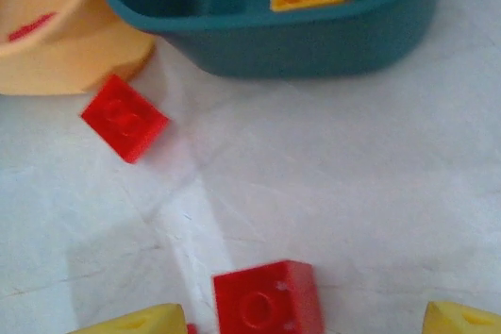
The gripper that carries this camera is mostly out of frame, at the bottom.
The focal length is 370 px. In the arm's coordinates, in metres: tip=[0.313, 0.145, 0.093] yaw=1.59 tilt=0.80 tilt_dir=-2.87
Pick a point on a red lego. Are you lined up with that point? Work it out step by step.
Red lego: at (269, 308)
Spot straight below the gripper: (348, 311)
Error right in the picture ~ -0.025 m
Error up in the picture ~ 0.003 m
Picture right, in the arm's axes = (cos(yaw), sin(yaw)) = (cos(1.59), sin(1.59)) = (-0.019, 1.000)
Picture up, in the arm's axes = (-sin(yaw), cos(yaw)) = (-1.000, -0.019)
Move = error right * picture right + error up * picture up = -0.025 * (-0.019, 1.000) + 0.003 * (-1.000, -0.019) = (-0.003, -0.025) m
New position = tip + move = (0.313, 0.145) + (-0.003, -0.025) = (0.310, 0.120) m
Distance to move = sqrt((-0.003)**2 + (-0.025)**2) = 0.025 m
Lined up (within 0.02 m)? 0.025 >= 0.02, so no
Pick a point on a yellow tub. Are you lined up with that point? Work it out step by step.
Yellow tub: at (85, 44)
Spot straight below the gripper: (348, 311)
Error right in the picture ~ -0.122 m
Error up in the picture ~ 0.133 m
Picture right, in the arm's axes = (cos(yaw), sin(yaw)) = (cos(1.59), sin(1.59)) = (-0.019, 1.000)
Picture up, in the arm's axes = (-sin(yaw), cos(yaw)) = (-1.000, -0.019)
Move = error right * picture right + error up * picture up = -0.122 * (-0.019, 1.000) + 0.133 * (-1.000, -0.019) = (-0.131, -0.125) m
New position = tip + move = (0.313, 0.145) + (-0.131, -0.125) = (0.182, 0.020) m
Distance to move = sqrt((-0.131)**2 + (-0.125)**2) = 0.181 m
Lined up (within 0.02 m)? 0.181 >= 0.02, so no
